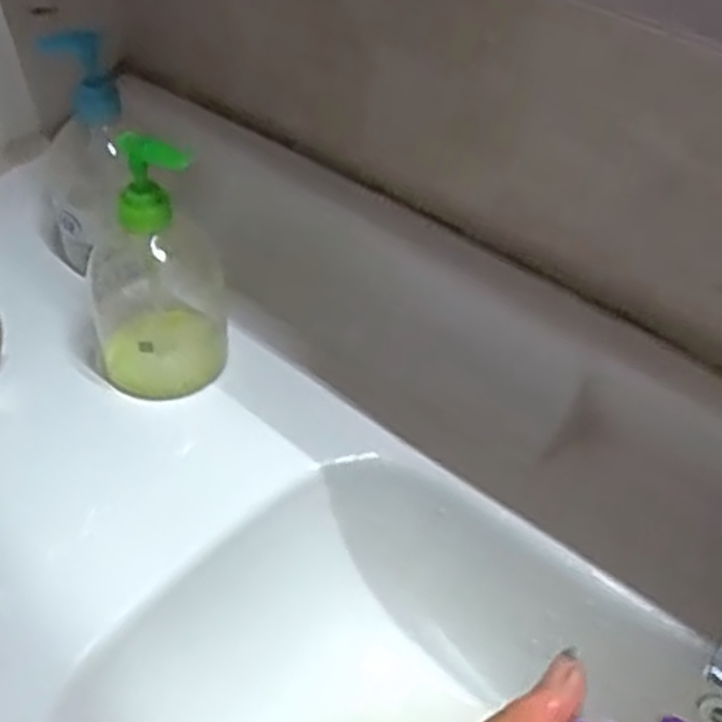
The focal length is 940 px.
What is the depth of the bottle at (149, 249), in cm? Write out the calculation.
Endpoints: (137, 133), (170, 400)
True size: about 16.5 cm
Size in the image = sqrt((170 - 137)^2 + (400 - 133)^2) = 269 px
Distance = focal length * true size / size in the image = 940 * 16.5 / 269 = 57.7 cm
